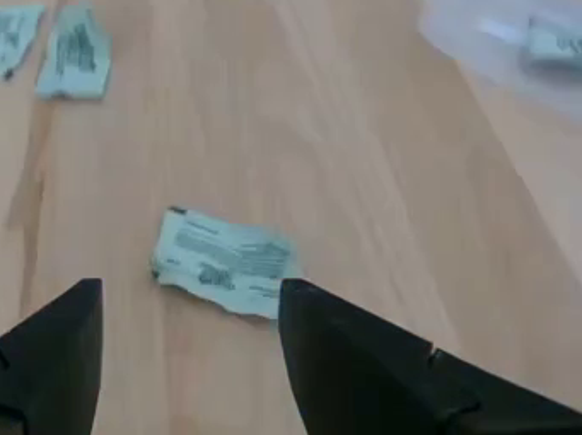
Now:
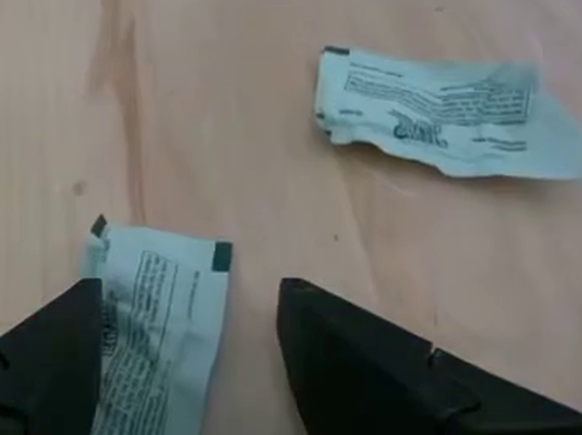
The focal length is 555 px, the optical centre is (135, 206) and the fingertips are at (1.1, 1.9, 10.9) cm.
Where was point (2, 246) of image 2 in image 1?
out of view
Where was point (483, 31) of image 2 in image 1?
[280, 202]
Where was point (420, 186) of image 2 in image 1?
[210, 320]
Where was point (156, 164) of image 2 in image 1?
[41, 291]
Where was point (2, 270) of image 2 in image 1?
out of view
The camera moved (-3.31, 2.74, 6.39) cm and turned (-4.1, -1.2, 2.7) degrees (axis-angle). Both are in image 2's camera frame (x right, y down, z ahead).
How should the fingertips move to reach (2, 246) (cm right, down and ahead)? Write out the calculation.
In image 1: out of view, so can't triangulate
Depth: about 12.6 cm
Right of the camera = (x - centre x) * depth / focal length = (2 - 135) * 12.6 / 555 = -3.0 cm
Down from the camera = (y - centre y) * depth / focal length = (246 - 206) * 12.6 / 555 = 0.9 cm
From the fingertips = (right, down, depth) - fingertips = (-3.0, 0.9, 12.6) - (1.1, 1.9, 10.9) = (-4.1, -1.0, 1.7) cm
Between the fingers? no
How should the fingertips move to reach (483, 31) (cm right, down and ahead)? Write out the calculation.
In image 1: (280, 202)
Lens distortion: small
Without the rotation = (280, 202) rotated by (4.1, 1.2, -2.7) degrees = (292, 155)
Parallax in x = 292 - 483 = -191 px
Pixels from centre = 292 - 135 = 157 px
Depth = (focal length * move right - pixels from centre * move ahead) / parallax = (555 * (-3.31) - 157 * 6.39) / (-191) = (-1837.05 - 1003.23) / (-191) = -2840.28 / (-191) = 14.9 cm
Right of the camera: about 9.5 cm
Down from the camera: about -4.8 cm
From the fingertips = (right, down, depth) - fingertips = (9.5, -4.8, 14.9) - (1.1, 1.9, 10.9) = (8.4, -6.7, 4.0) cm
Between the fingers? no
